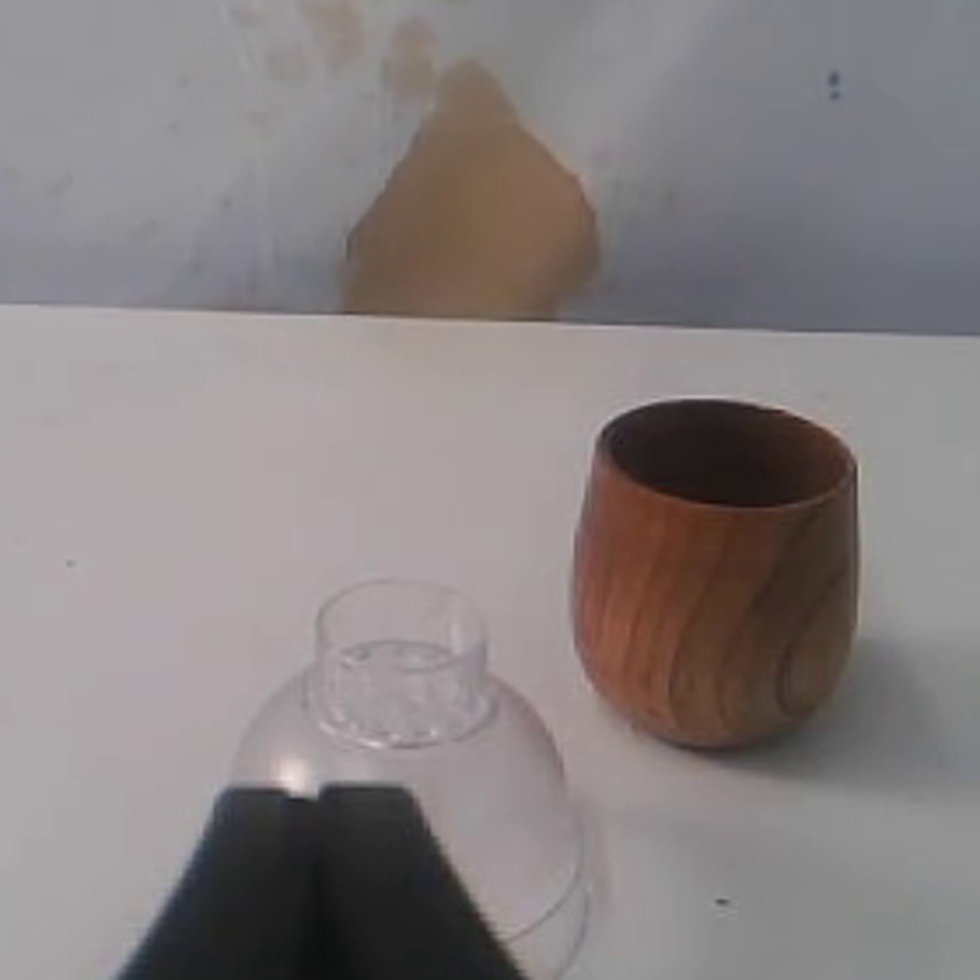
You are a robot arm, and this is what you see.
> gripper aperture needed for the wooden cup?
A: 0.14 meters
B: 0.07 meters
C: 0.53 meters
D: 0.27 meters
B
